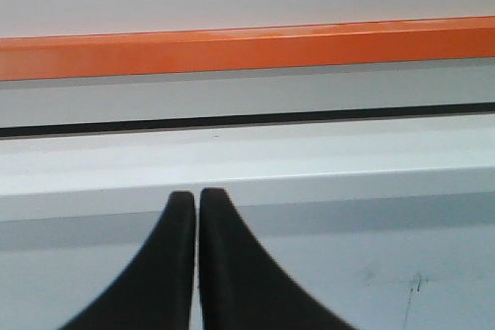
### Distance the end effector must still advance to come level with the orange bar, in inches? Return JSON.
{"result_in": 7.8}

### What lateral correction lines the TCP up with the orange bar, in inches? Return JSON. Count right as positive.
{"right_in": 7.0}

